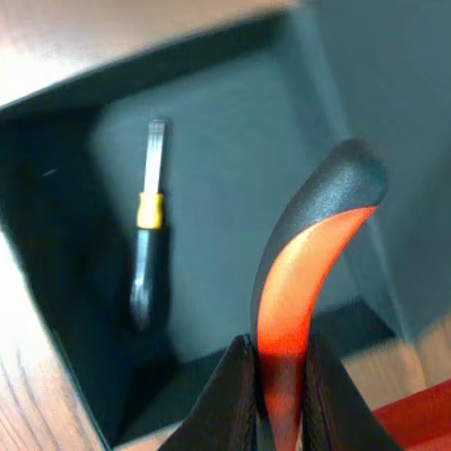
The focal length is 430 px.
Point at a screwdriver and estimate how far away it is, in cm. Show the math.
Position in the image: (149, 280)
Edge pixels: (142, 330), (162, 120)
Span in pixels = sqrt((162 - 142)**2 + (330 - 120)**2) = 211 px
Physical span ~ 14.8 cm
Distance from the camera = focal length * physical span / span in pixels = 430 * 14.8 / 211 = 30.2 cm
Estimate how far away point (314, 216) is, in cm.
6.9
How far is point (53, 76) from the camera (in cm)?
28.2
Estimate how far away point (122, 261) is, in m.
0.30
